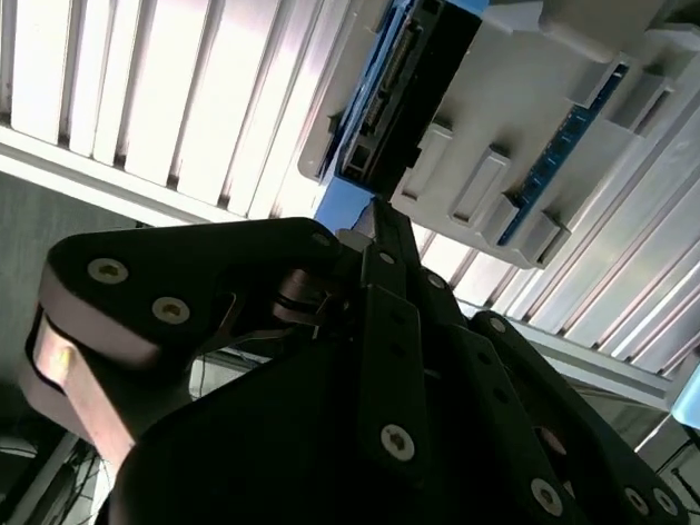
Tell me the distance between the camera and the point at column 90, row 353.
A: 52mm
B: 107mm
C: 74mm
Answer: C
I want to know how far the point at column 446, row 233 is from the point at column 374, row 283.
A: 139mm
B: 243mm
Answer: B
What's the z-distance of the point at column 374, row 283 from the camera?
A: 27mm
B: 69mm
C: 110mm
D: 43mm
Answer: C
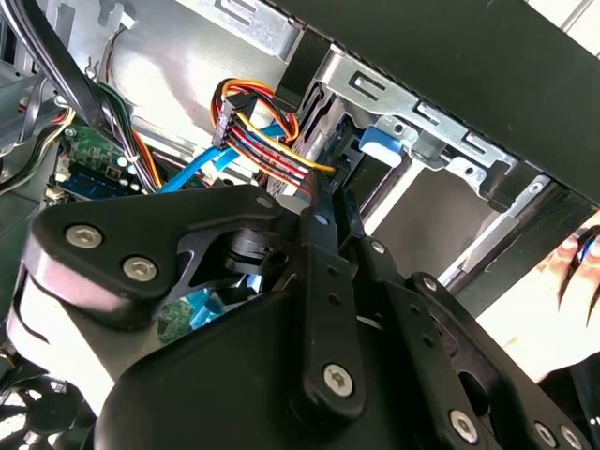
Tell me the distance between the camera and the point at column 80, row 49.
A: 1892mm
B: 442mm
C: 914mm
D: 213mm
Answer: D
I want to know how far the point at column 242, row 198 is from the point at column 287, row 31.
A: 83mm
B: 52mm
Answer: B
What's the z-distance of the point at column 455, row 283 from the camera?
A: 260mm
B: 68mm
C: 167mm
D: 107mm
Answer: C
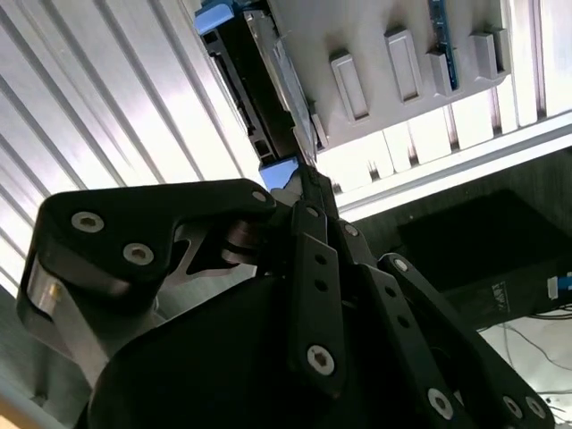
Tell me the distance between the camera and the point at column 287, row 65.
A: 67mm
B: 242mm
C: 35mm
D: 127mm
Answer: B
I want to know how far the point at column 127, row 263 is from the point at column 157, row 144.
A: 289mm
B: 569mm
Answer: A
What's the z-distance of the point at column 190, row 38 from the camera?
A: 140mm
B: 292mm
Answer: B
